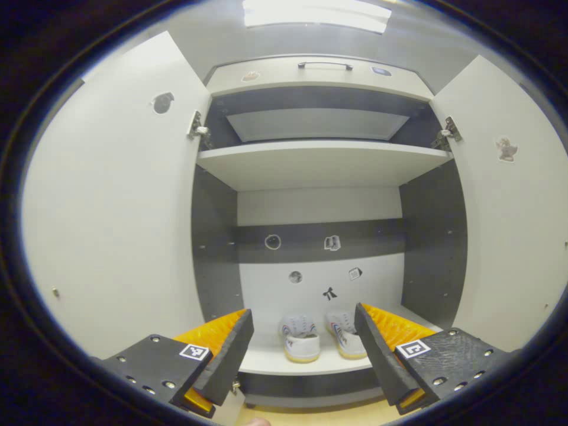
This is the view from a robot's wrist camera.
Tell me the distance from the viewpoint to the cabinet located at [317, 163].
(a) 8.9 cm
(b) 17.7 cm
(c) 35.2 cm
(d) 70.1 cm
(c)
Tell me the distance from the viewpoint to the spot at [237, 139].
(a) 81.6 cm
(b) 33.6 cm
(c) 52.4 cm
(c)
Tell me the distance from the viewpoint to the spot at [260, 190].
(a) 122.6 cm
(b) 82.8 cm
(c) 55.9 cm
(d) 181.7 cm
(c)
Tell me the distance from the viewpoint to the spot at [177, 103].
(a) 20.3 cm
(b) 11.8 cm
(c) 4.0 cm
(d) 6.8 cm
(a)
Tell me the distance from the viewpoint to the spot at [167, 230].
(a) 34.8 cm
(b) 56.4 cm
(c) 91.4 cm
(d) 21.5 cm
(d)
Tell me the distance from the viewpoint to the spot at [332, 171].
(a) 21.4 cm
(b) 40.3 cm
(b)
